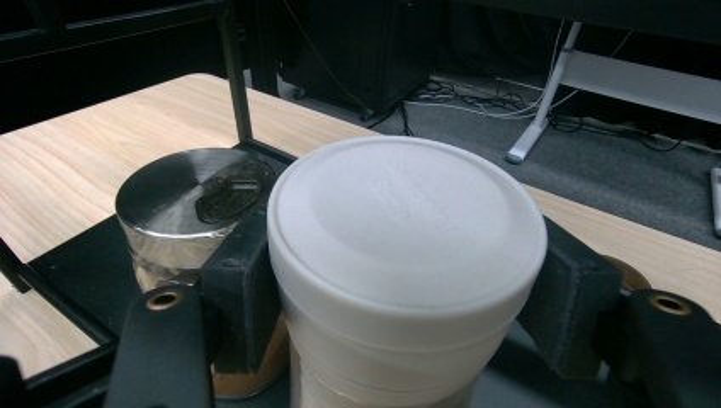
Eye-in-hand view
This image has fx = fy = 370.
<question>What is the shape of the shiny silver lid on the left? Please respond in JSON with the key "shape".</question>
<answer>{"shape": "round"}</answer>
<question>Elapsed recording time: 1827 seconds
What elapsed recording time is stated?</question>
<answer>The stated elapsed recording time is 1827 seconds.</answer>
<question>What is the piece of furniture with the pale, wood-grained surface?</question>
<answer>The piece of furniture with the pale, wood-grained surface is a table.</answer>
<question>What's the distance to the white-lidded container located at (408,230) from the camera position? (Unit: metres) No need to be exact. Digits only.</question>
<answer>0.07</answer>
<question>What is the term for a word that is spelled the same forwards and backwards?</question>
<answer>A word that is spelled the same forwards and backwards is called a palindrome.</answer>
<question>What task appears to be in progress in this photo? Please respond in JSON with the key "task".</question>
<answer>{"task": "grasping a white-lidded container with a gripper"}</answer>
